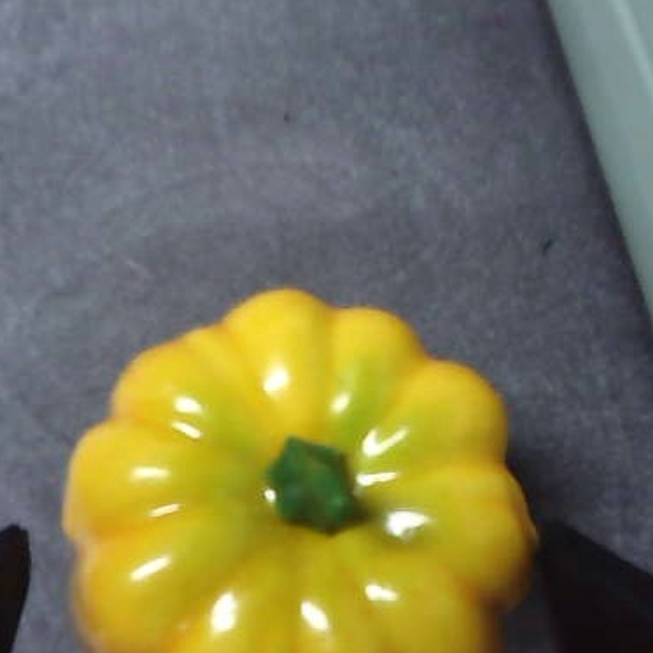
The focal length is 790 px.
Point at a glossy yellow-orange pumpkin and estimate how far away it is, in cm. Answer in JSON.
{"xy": [298, 527], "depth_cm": 11.8}
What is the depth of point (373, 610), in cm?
11.2
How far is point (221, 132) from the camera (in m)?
0.204
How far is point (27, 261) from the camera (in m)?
0.193
